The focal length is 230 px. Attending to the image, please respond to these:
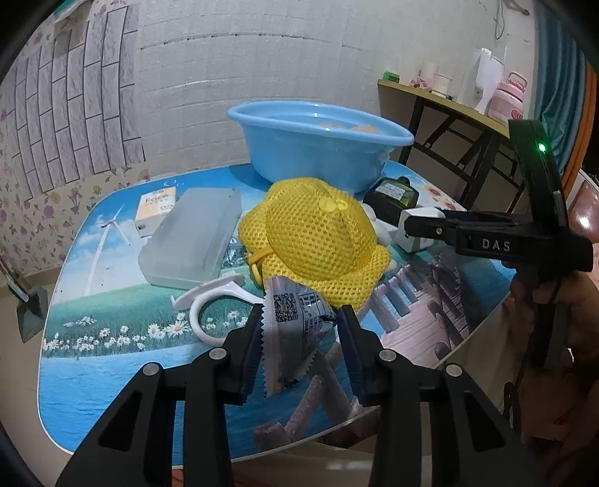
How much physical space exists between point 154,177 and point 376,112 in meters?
0.922

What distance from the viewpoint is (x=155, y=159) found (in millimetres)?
631

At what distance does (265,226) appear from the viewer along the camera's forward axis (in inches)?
6.10

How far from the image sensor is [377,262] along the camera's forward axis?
0.152m

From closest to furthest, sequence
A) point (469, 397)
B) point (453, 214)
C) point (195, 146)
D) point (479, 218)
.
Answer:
point (469, 397)
point (479, 218)
point (453, 214)
point (195, 146)

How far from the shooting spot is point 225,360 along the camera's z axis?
0.071 metres

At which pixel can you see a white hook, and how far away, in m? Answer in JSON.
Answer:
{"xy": [213, 300], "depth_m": 0.156}

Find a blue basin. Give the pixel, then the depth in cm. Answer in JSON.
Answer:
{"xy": [311, 150], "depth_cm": 21.7}

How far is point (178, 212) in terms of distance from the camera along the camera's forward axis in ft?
0.602

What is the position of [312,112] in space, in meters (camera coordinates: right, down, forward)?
(0.022, -0.255, 0.369)

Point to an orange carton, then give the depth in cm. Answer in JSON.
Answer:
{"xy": [155, 204], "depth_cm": 20.4}

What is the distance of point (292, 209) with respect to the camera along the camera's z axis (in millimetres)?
148

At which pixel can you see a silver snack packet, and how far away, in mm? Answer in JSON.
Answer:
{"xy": [296, 330], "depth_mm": 105}

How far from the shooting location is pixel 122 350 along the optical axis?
0.113m

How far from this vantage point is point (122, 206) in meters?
0.242

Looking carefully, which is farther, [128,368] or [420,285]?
[420,285]

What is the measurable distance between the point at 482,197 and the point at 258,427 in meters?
2.068

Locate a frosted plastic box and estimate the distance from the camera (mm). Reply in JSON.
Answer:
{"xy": [195, 240], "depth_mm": 162}

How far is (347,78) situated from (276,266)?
2.849ft

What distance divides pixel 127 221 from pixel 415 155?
4.301 ft

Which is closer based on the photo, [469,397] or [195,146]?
[469,397]

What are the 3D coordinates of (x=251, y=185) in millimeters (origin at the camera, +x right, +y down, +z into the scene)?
(-66, -85, 291)

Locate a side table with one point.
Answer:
(449, 109)
